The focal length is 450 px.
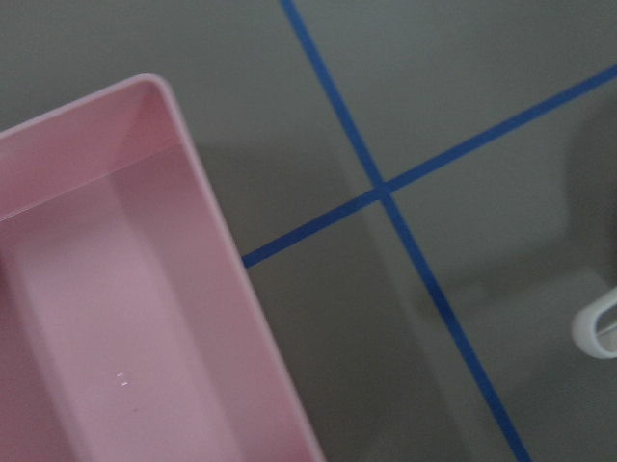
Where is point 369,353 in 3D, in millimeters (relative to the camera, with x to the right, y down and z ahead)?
(47, 93, 348)

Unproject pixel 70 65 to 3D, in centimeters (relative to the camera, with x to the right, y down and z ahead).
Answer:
(-19.0, -13.4, 35.7)

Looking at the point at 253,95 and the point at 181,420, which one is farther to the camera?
the point at 253,95

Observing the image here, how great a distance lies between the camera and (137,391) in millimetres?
336

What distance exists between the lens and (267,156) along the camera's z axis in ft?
1.18

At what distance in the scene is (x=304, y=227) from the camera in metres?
0.35

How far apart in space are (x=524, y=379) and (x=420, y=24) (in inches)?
11.78

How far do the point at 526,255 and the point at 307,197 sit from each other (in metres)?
0.18

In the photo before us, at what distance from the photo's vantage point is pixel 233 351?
1.120ft

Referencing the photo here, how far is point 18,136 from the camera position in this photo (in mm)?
254

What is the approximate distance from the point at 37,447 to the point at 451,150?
0.39 meters

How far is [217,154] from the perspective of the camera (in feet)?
1.17

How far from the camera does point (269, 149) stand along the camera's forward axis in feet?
1.18

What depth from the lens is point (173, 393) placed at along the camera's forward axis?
0.34 m

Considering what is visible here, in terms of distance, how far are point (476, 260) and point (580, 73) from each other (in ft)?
0.60

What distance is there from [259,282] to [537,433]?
0.807 feet

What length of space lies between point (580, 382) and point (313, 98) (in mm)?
310

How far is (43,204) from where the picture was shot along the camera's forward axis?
34.5cm

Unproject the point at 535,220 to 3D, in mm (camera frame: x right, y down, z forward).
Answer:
(183, -10, 361)
